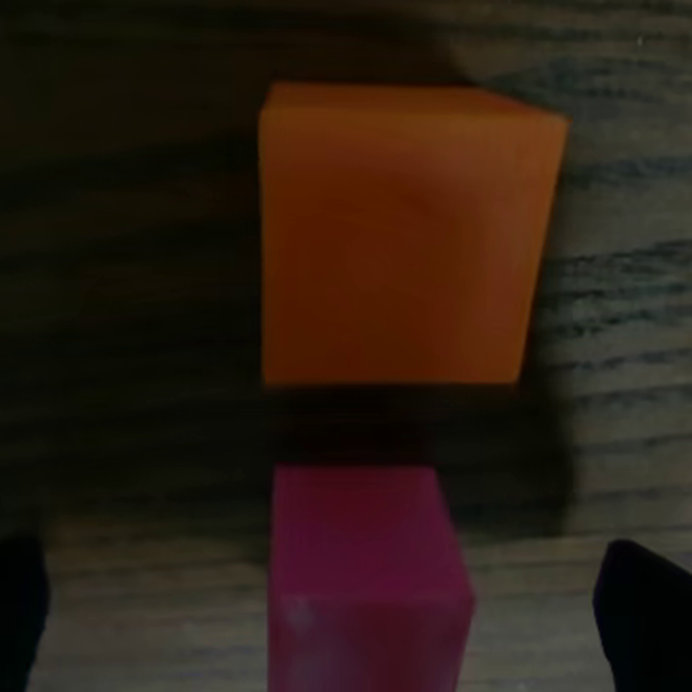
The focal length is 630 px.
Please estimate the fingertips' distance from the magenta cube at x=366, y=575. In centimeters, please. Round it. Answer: 2 centimeters away.
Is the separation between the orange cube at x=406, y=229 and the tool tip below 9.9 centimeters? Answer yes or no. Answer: yes
